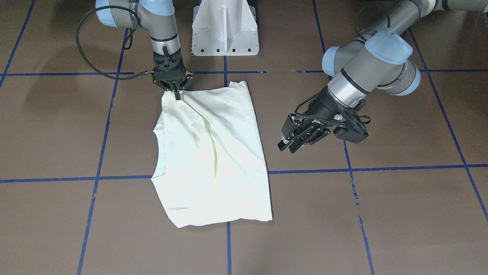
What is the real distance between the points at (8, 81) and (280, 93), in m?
0.973
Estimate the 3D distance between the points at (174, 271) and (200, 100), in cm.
53.8
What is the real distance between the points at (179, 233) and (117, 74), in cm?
62.1
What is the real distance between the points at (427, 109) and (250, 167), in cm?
70.2
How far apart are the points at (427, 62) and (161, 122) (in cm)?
107.0
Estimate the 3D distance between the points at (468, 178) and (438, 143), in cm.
13.8
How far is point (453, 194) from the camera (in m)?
0.843
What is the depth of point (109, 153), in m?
0.845
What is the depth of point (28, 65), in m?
0.968
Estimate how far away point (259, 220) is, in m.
0.772
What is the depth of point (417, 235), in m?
0.781
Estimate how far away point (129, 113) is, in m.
0.905
